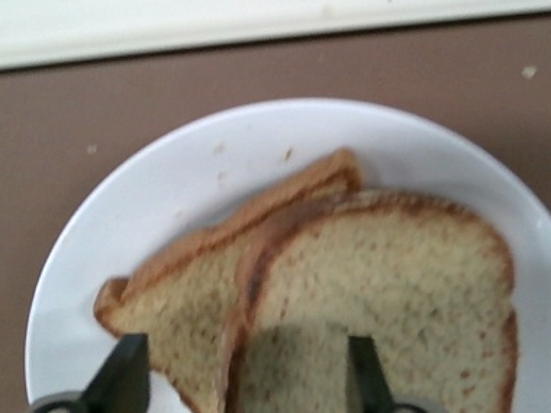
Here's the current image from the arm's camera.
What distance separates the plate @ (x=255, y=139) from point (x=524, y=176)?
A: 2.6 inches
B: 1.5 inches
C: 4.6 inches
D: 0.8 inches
C

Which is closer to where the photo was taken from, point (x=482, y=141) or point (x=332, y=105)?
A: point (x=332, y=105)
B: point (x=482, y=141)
A

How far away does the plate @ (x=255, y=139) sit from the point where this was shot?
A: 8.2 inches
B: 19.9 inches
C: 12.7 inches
A

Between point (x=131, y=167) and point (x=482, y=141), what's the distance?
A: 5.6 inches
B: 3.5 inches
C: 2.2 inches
A

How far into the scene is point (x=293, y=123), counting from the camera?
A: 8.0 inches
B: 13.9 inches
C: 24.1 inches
A

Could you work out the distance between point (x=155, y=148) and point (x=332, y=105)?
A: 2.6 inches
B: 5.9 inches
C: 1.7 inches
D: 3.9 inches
A

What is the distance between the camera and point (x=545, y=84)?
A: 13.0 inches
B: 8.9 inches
B

